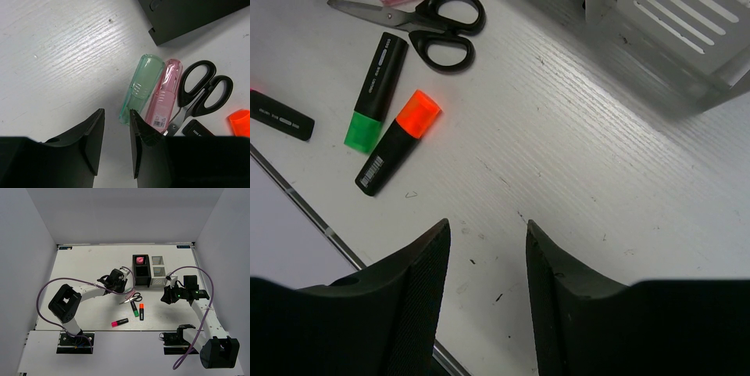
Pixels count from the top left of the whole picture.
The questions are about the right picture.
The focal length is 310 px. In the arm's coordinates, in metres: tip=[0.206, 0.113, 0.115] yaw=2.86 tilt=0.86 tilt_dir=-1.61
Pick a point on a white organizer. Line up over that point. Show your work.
White organizer: pixel (687, 47)
Where the gripper would land: (526, 205)
Error right in the image ≈ 0.103 m
Error up in the image ≈ 0.102 m
Image right, in the arm's axes = (cos(yaw), sin(yaw)) = (cos(2.86), sin(2.86)) = (-0.961, 0.278)
Image up, in the arm's axes = (-sin(yaw), cos(yaw)) = (-0.278, -0.961)
Move = error right × image right + error up × image up = 0.103 × (-0.961, 0.278) + 0.102 × (-0.278, -0.961) = (-0.127, -0.069) m
Target = tip + move = (0.206, 0.113) + (-0.127, -0.069) = (0.079, 0.044) m
Distance to move = √((-0.127)² + (-0.069)²) = 0.145 m
Lined up before moving (within 0.02 m)? 0.145 ≥ 0.02, so no
